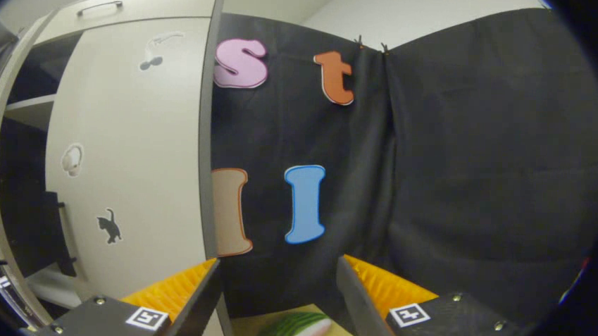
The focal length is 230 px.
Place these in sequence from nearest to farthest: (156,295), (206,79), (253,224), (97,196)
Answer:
(156,295) < (97,196) < (206,79) < (253,224)

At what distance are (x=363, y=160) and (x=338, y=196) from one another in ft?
0.615

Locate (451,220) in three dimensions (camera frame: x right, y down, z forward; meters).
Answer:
(0.582, 0.224, 0.700)

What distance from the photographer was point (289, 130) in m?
0.756

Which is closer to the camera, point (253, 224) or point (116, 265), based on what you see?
point (116, 265)

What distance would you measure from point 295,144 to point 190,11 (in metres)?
0.566

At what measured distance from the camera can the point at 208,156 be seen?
281 mm

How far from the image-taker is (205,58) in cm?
28.4

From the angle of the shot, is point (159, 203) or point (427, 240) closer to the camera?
point (159, 203)

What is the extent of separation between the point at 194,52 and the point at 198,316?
0.364 m

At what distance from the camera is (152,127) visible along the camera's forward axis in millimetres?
249

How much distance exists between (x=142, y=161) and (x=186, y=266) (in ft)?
0.566

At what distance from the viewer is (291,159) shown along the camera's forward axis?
760 millimetres

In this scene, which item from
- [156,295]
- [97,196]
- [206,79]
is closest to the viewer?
[156,295]

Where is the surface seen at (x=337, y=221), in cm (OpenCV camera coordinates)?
(15.0, 23.5, 84.8)

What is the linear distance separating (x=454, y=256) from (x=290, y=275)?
0.646 meters

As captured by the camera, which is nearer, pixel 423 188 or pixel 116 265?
pixel 116 265

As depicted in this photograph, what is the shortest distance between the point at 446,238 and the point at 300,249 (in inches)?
22.58

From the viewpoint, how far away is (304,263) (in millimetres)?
800

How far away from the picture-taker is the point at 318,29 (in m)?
1.862

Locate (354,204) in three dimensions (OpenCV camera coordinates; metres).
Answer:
(0.220, 0.162, 0.859)

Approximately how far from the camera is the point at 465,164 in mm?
672

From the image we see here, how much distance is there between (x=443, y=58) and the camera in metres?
0.718
